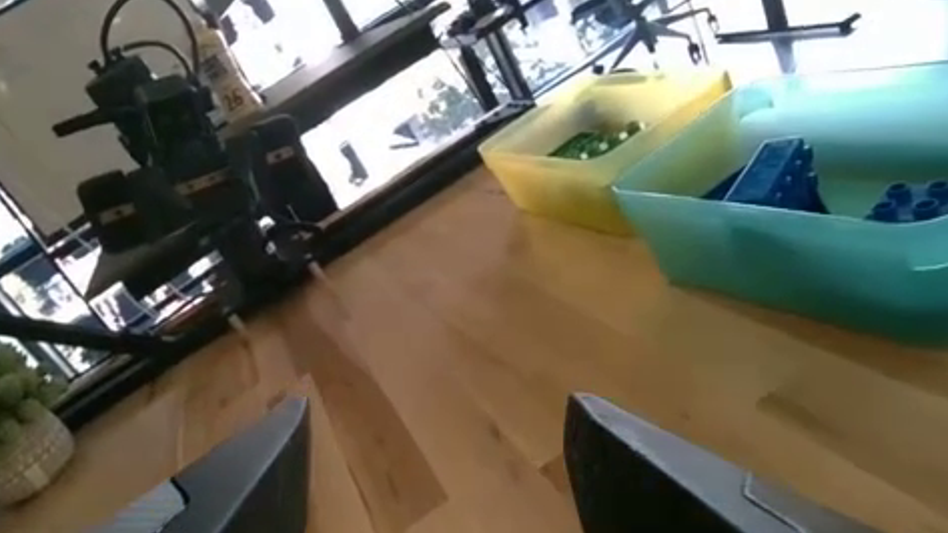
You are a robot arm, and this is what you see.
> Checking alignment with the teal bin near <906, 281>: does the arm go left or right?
right
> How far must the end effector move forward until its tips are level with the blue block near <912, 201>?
around 20.2 cm
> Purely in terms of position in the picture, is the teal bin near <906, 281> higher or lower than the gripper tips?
higher
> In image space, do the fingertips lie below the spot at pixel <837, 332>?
yes
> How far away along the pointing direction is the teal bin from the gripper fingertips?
around 14.3 cm
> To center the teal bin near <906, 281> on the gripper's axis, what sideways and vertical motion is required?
right by 19.3 cm and down by 2.2 cm
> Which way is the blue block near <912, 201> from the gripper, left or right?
right
